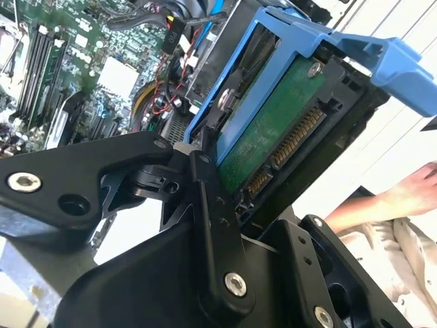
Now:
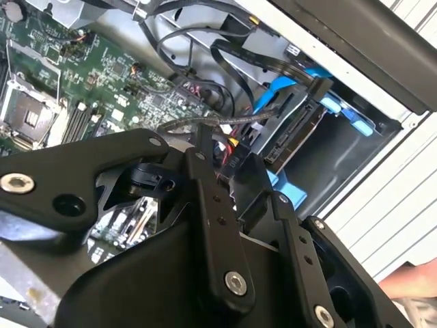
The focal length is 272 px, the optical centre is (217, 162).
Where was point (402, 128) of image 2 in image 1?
[332, 18]
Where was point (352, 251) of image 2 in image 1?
hidden
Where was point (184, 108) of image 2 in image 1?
[147, 31]
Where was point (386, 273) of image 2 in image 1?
[346, 196]
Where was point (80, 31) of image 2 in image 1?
out of view
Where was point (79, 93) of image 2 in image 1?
[39, 17]
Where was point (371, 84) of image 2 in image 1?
out of view
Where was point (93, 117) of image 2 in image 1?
[56, 41]
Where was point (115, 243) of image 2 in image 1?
hidden
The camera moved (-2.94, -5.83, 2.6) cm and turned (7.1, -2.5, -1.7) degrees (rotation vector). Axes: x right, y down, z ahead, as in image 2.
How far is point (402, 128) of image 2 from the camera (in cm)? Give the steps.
Match in image 1: (332, 18)
Lens distortion: small
With the camera's turn undone = (332, 18) rotated by (-7.1, 2.5, 1.7) degrees = (343, 60)
Shift in y = 60 − 128 = -68 px
Pixels from centre = 60 − 162 = -102 px
Depth = (focal length × move down − pixels from centre × move ahead) / shift = (272 × (-5.83) − (-102) × 2.6) / (-68) = (-1585.76 − (-265.2)) / (-68) = -1320.56 / (-68) = 19.4 cm
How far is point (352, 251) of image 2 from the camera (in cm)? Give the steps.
Match in image 1: hidden, so can't triangulate
Depth by eye ≈ 44.2 cm
